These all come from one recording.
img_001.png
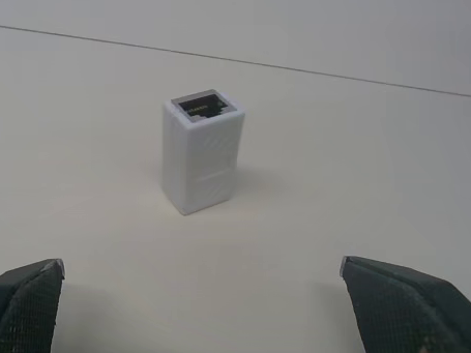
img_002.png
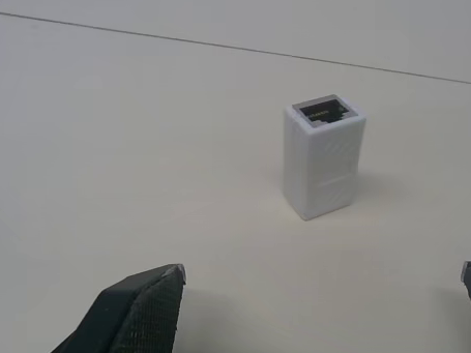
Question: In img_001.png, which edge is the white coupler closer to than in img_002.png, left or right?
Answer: Left

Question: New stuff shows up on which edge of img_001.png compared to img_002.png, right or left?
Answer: Right

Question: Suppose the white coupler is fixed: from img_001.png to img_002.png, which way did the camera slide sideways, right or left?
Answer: Left

